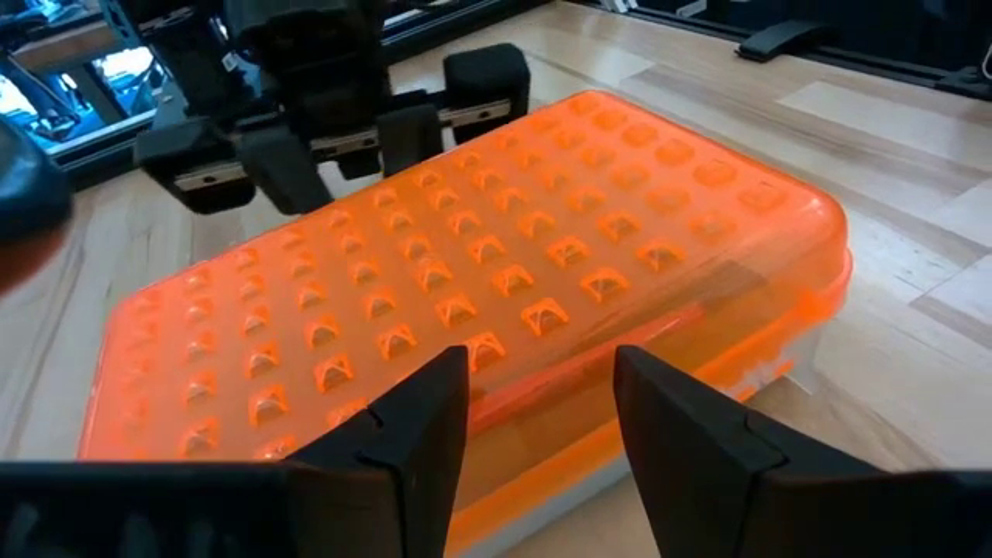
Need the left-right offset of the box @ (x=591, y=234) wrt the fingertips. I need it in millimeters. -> Roughly 17 mm to the right.
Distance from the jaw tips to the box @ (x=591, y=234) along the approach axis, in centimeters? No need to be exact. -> 5 cm more.
